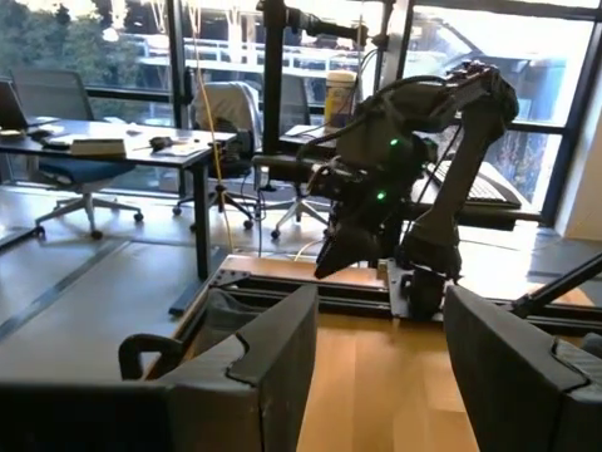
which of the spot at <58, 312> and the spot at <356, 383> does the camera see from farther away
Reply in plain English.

From the camera's viewpoint, the farther of the spot at <58, 312> and the spot at <356, 383> is the spot at <58, 312>.

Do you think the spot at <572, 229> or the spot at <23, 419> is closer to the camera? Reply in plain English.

For the spot at <572, 229> versus the spot at <23, 419>, closer to the camera is the spot at <23, 419>.

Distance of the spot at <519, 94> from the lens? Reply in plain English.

Relative to the camera, the spot at <519, 94> sits at a depth of 3.0 m.

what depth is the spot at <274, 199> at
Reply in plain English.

In camera coordinates, the spot at <274, 199> has a depth of 3.3 m.

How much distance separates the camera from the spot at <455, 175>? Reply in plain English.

Seen from the camera, the spot at <455, 175> lies at a depth of 0.6 m.

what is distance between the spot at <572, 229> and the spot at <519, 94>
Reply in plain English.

Measured in 3D, the distance from the spot at <572, 229> to the spot at <519, 94> is 1.1 m.

